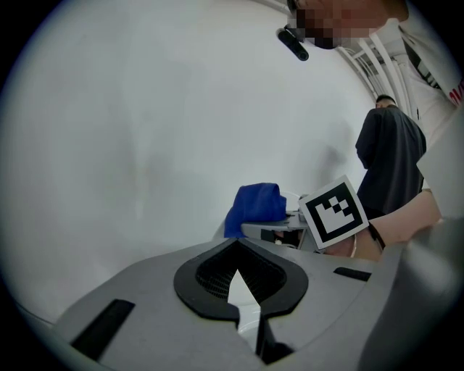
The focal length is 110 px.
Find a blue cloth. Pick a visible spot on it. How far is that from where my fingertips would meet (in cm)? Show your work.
Where the fingertips would meet: pixel (241, 235), depth ≈ 11.0 cm
Blue cloth: pixel (258, 203), depth ≈ 19.4 cm
Ahead = object depth − fingertip depth = 19.4 − 11.0 = 8.4 cm
Right of the fingertips ≈ 3.6 cm
Down from the fingertips ≈ -2.0 cm
Total distance = √(ahead² + right² + down²) = √(8.4² + 3.6² + (-2.0)²) = 9.4 cm
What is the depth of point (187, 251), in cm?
7.4
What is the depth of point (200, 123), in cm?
46.5
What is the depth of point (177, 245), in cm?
57.8
